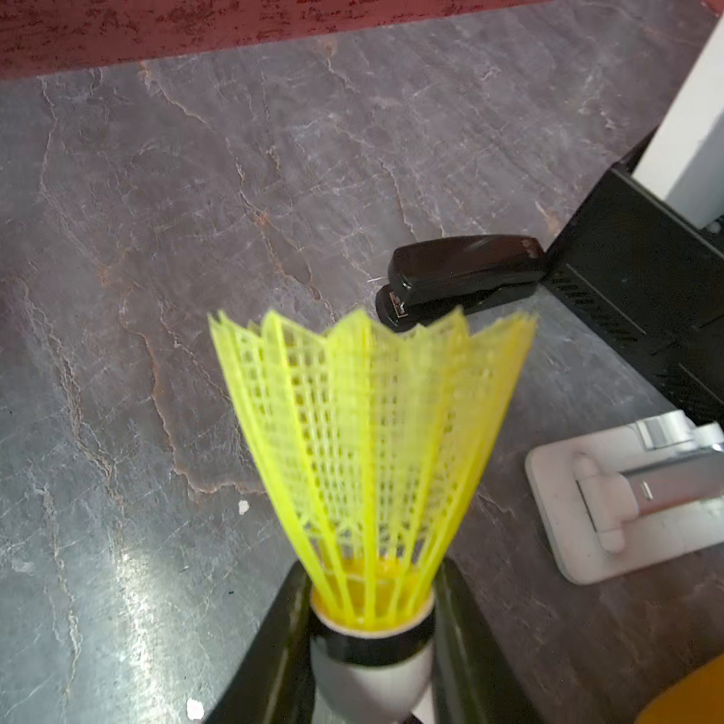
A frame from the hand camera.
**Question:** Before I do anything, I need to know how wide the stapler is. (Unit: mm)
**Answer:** ~48 millimeters

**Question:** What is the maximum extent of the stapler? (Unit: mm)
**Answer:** ~105 millimeters

